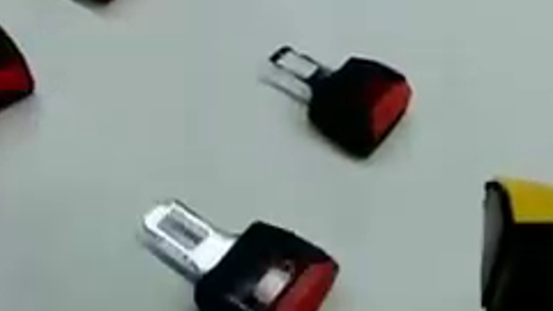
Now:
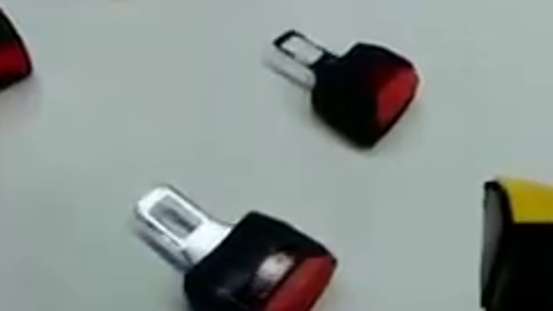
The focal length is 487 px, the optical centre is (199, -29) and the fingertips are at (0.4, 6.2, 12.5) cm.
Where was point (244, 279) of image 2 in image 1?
[251, 286]
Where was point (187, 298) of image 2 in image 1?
[197, 305]
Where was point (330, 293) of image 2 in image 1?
[333, 299]
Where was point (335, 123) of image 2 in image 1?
[330, 134]
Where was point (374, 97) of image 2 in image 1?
[369, 110]
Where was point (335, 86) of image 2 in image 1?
[330, 99]
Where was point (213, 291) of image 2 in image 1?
[222, 299]
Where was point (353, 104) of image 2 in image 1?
[348, 116]
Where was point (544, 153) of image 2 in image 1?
[535, 157]
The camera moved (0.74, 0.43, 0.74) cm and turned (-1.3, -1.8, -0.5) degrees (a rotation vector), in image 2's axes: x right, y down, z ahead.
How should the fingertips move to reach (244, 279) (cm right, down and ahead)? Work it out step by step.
In image 1: (251, 286)
Lens distortion: large, but it has little effect on this depth
With the camera's turn undone = (251, 286) rotated by (1.3, 1.8, 0.5) degrees = (263, 272)
Shift in x = 263 - 244 = 19 px
Pixels from centre = 263 - 199 = 64 px
Depth = (focal length * move right - pixels from centre * move ahead) / shift = (487 * 0.74 - 64 * 0.74) / 19 = (360.38 - 47.36) / 19 = 313.02 / 19 = 16.5 cm
Right of the camera: about 1.8 cm
Down from the camera: about 12.2 cm
Offset = (right, down, depth) - fingertips = (1.8, 12.2, 16.5) - (0.4, 6.2, 12.5) = (1.4, 6.0, 4.0) cm
Would closing now pinch that exact spot? no
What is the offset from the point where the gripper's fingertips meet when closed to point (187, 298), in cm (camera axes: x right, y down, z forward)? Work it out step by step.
In image 1: (197, 305)
Lens distortion: large, but it has little effect on this depth
With the camera's turn undone = (197, 305) rotated by (1.3, 1.8, 0.5) degrees = (209, 289)
Shift in x = 209 - 187 = 22 px
Pixels from centre = 209 - 199 = 10 px
Depth = (focal length * move right - pixels from centre * move ahead) / shift = (487 * 0.74 - 10 * 0.74) / 22 = (360.38 - 7.4) / 22 = 352.98 / 22 = 16.0 cm
Right of the camera: about -0.5 cm
Down from the camera: about 12.8 cm
Offset = (right, down, depth) - fingertips = (-0.5, 12.8, 16.0) - (0.4, 6.2, 12.5) = (-0.9, 6.6, 3.5) cm
Would closing now pinch that exact spot? no
